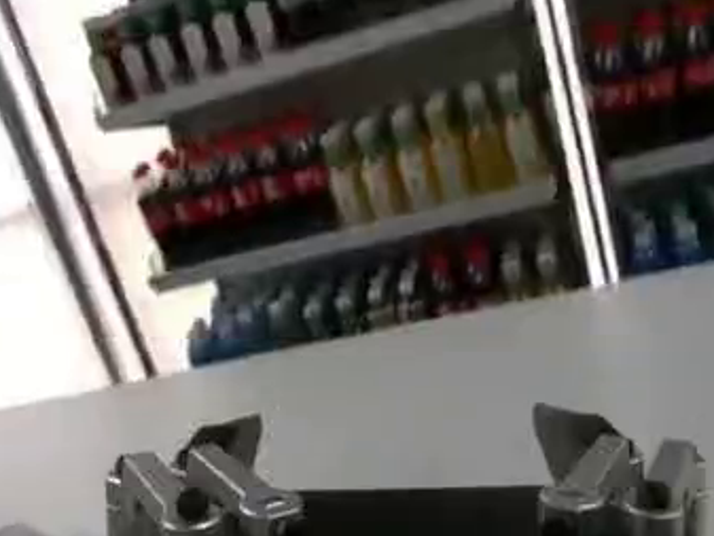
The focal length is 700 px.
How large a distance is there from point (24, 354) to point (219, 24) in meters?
1.692

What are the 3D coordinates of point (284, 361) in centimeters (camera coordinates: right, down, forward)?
(-6.8, 8.8, 66.9)

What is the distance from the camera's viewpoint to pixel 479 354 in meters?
0.554

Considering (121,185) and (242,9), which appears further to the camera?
(121,185)

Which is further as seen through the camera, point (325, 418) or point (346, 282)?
point (346, 282)

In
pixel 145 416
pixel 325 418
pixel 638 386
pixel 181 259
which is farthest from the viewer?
pixel 181 259

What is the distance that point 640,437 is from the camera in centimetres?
39.0

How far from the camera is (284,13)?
1.385 meters

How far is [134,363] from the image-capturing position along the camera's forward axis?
241.5 centimetres

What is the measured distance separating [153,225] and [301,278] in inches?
14.30

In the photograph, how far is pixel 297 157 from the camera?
144.0cm

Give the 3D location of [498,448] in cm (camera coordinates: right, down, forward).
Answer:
(8.7, 11.0, 42.4)

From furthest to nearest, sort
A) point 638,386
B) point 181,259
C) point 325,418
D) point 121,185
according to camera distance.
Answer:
point 121,185 → point 181,259 → point 325,418 → point 638,386

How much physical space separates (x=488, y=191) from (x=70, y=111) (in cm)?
143.8

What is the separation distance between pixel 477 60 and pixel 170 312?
4.216 ft

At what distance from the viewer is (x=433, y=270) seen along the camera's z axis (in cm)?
143.6

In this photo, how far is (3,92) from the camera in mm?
2214

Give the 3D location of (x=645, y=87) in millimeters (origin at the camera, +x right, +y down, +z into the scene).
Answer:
(515, -321, 1235)

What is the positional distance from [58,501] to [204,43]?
3.619 ft

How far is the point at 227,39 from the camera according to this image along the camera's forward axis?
1.419m

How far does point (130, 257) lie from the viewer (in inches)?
89.90

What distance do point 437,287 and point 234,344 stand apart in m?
0.478
